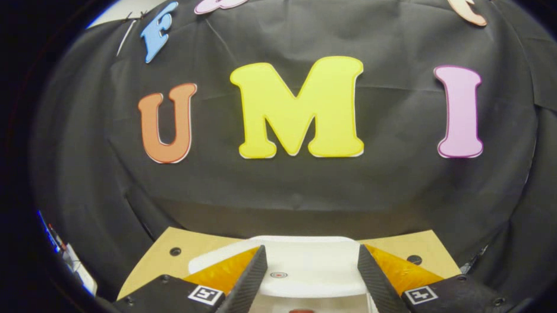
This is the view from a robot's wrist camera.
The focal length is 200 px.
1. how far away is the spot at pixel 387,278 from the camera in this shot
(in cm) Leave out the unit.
7.2
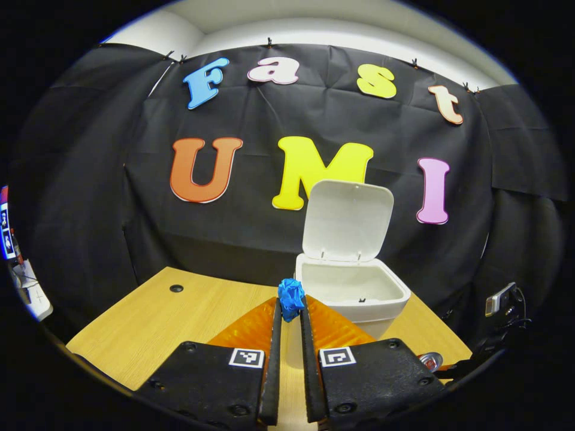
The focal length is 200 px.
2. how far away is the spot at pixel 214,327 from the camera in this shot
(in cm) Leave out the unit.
45.0
